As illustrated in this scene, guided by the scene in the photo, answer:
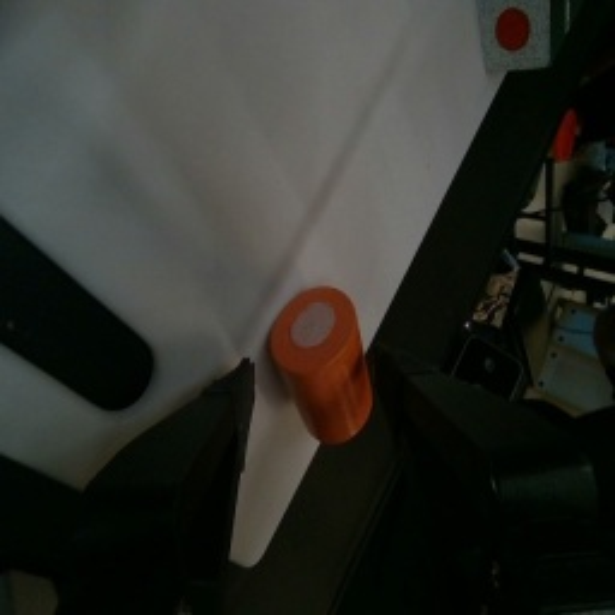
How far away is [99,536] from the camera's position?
2.69 inches

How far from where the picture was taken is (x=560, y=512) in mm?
72

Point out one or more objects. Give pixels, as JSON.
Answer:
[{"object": "white board", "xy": [217, 171]}]

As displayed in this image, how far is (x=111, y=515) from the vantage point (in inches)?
2.72

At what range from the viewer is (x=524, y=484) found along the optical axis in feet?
0.235

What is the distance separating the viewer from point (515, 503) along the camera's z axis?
7.1cm
